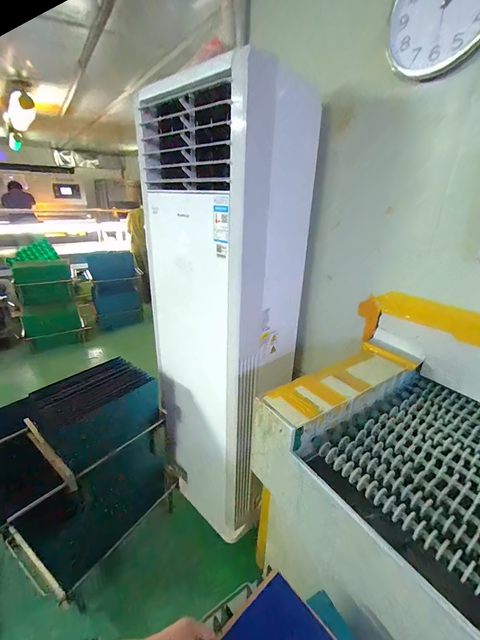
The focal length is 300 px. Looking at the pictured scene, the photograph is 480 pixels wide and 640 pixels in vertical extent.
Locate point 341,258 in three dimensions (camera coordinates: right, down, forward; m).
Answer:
(0.393, -0.240, 1.150)

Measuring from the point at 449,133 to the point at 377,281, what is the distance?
46.5 cm

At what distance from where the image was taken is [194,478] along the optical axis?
159.2cm

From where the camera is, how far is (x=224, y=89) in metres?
0.877

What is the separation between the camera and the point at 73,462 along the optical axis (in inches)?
51.55

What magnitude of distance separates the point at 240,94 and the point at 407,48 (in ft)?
1.658

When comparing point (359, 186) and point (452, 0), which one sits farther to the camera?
point (359, 186)

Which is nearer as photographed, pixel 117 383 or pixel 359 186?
pixel 359 186

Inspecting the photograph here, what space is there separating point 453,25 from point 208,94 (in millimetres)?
655

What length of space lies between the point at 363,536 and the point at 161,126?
1330mm

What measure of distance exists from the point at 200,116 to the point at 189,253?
459 mm

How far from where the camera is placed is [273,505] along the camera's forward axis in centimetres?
81.2

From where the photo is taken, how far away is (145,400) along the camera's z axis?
1358mm

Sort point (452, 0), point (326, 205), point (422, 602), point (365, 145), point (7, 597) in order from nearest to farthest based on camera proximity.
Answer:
point (422, 602)
point (452, 0)
point (365, 145)
point (326, 205)
point (7, 597)

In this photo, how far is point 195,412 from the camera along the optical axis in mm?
1605

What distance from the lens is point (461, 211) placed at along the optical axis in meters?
0.840

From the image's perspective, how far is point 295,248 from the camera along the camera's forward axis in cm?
125.1

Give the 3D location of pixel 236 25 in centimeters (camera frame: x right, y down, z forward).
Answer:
(-1.9, -138.6, 139.8)

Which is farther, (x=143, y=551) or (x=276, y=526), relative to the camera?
(x=143, y=551)

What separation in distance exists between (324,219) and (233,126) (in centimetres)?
47.8

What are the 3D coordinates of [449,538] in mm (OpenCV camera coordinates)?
(385, 401, 545)

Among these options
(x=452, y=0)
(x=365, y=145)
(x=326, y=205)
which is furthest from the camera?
(x=326, y=205)

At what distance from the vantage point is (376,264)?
1.074 m
